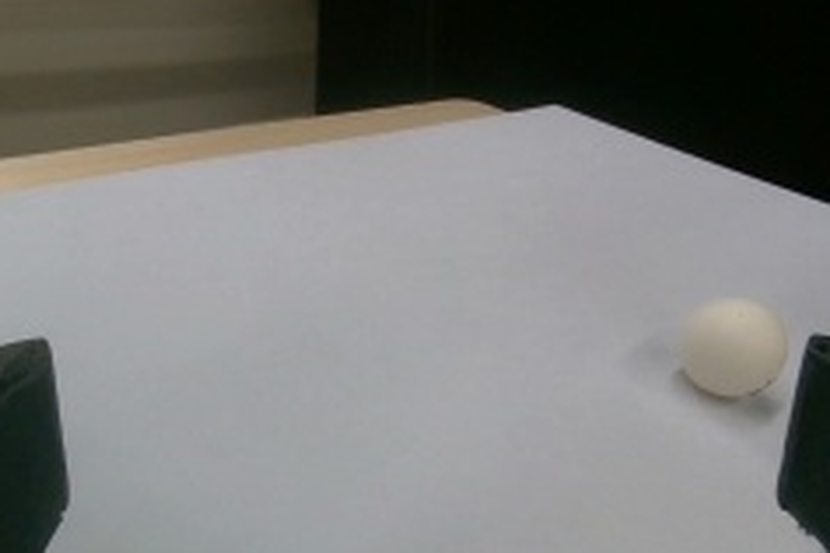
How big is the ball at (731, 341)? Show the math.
Actual size ≈ 4.0 cm
Opposite edges: (731, 299), (731, 400)
Size in the image = 400 − 299 = 101 px
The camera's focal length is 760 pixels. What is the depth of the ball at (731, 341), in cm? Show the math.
Distance = focal length × actual size ÷ size in the image = 760 × 4.0 ÷ 101 = 30.1 cm
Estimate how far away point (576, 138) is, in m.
0.588
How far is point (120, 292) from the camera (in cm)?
33.0
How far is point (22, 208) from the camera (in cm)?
38.6
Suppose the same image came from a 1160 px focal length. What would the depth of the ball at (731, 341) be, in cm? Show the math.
Distance = focal length × actual size ÷ size in the image = 1160 × 4.0 ÷ 101 = 45.9 cm
